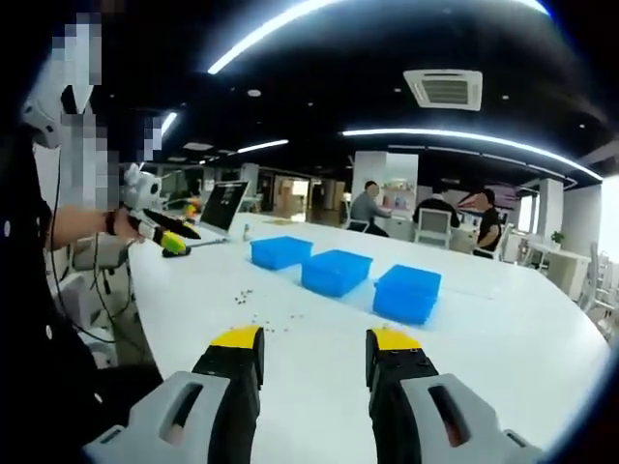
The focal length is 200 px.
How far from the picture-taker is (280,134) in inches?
172.97

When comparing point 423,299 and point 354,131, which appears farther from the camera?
point 354,131

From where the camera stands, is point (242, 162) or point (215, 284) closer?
point (215, 284)

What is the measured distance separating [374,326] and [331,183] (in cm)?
439.5

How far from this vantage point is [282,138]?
4.42 metres

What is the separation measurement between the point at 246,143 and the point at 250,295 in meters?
5.02

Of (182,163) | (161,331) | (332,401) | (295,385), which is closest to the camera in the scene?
(332,401)

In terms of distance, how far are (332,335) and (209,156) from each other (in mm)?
5612

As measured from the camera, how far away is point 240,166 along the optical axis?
466.8 cm

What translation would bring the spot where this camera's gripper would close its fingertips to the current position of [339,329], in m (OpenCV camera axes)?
(0.029, 0.095, 0.168)

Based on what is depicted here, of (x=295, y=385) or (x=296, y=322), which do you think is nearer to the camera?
(x=295, y=385)

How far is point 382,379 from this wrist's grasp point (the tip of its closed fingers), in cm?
6.8

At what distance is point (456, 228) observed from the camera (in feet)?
7.64

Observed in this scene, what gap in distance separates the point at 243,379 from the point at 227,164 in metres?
5.41

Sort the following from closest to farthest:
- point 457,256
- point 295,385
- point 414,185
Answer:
point 295,385
point 457,256
point 414,185

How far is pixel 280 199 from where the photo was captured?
466.8 cm

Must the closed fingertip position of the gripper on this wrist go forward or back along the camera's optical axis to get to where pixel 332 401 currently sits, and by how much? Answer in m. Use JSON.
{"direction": "forward", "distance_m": 0.030}

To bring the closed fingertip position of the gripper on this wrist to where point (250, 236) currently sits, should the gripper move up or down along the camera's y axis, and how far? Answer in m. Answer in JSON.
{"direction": "up", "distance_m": 0.044}

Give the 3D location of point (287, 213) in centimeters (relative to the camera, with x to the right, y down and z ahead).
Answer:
(-60.9, -47.9, 468.2)

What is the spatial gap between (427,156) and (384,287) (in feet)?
16.33

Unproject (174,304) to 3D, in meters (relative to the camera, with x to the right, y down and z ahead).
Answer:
(-0.248, 0.127, 0.285)

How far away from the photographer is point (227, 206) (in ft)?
2.66

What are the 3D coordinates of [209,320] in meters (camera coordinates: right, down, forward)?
(-0.165, 0.137, 0.271)

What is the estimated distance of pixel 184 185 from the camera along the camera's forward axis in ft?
15.01

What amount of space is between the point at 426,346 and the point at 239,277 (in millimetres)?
406

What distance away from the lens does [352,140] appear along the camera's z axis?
4.29m

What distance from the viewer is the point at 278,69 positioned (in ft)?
6.54
